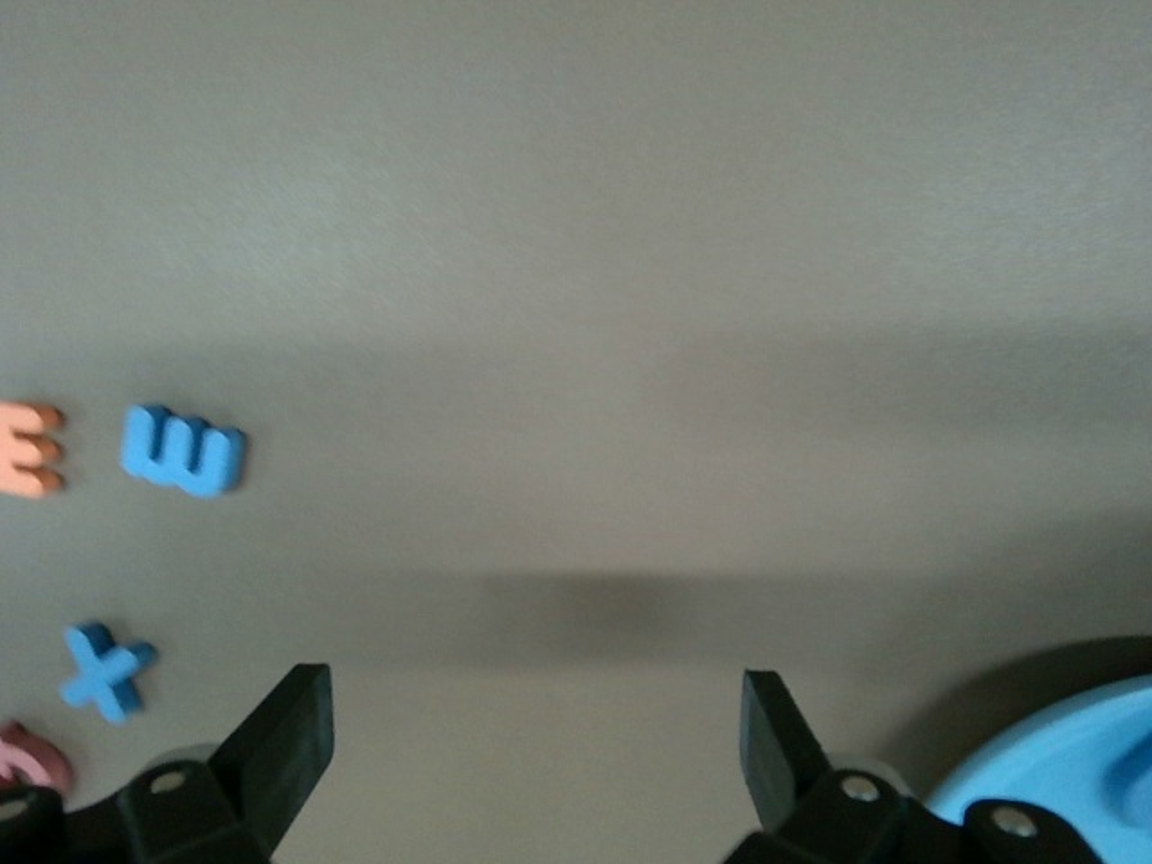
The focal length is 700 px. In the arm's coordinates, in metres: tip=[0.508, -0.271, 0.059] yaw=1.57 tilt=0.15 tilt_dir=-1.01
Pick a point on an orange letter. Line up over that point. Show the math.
Orange letter: at (26, 449)
Where the gripper would land: (575, 595)
Gap right in the picture: about -0.189 m
Gap up in the picture: about 0.049 m
Picture right, in the arm's axes = (cos(yaw), sin(yaw)) = (cos(1.57), sin(1.57)) = (0.001, 1.000)
Picture up, in the arm's axes = (-sin(yaw), cos(yaw)) = (-1.000, 0.001)
Move = gap right * picture right + gap up * picture up = -0.189 * (0.001, 1.000) + 0.049 * (-1.000, 0.001) = (-0.049, -0.189) m
Target = tip + move = (0.508, -0.271) + (-0.049, -0.189) = (0.459, -0.460) m
Distance to move = sqrt((-0.049)^2 + (-0.189)^2) = 0.195 m
Lined up to begin with (within 0.02 m)? 0.195 >= 0.02, so no
